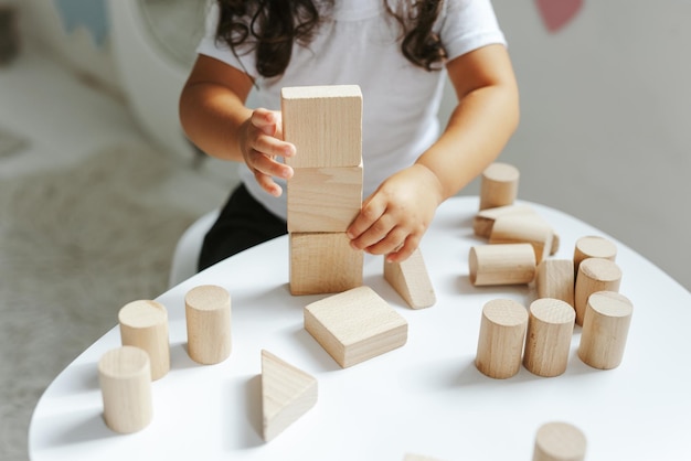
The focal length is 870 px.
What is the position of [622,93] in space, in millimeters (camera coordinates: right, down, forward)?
(346, -172, 1095)

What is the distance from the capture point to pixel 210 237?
101 cm

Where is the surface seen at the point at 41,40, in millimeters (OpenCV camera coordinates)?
(-723, -453, 2078)

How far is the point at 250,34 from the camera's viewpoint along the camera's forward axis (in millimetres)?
924

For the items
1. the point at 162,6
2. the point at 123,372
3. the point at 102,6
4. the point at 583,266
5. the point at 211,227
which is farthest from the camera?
the point at 102,6

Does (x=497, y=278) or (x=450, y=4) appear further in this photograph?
(x=450, y=4)

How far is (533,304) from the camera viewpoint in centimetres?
66

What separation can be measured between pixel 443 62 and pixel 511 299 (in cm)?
33

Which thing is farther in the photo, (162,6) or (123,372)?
(162,6)

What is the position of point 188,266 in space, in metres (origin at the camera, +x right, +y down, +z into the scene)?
(-0.18, 0.04, 1.01)

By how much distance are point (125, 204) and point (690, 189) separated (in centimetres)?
98

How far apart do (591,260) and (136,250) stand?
96 cm

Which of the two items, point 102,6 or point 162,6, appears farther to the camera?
point 102,6

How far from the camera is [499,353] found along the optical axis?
0.64m

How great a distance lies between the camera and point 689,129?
3.40 ft

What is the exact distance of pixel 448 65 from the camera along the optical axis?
93cm

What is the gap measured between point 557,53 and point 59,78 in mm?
1285

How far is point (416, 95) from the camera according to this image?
0.99 meters

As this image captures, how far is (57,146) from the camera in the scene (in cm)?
176

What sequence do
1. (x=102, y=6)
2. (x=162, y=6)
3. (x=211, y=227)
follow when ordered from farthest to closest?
(x=102, y=6), (x=162, y=6), (x=211, y=227)

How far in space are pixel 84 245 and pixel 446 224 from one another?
86 centimetres

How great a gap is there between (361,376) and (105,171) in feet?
3.82

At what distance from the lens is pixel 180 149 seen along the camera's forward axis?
1.71 metres
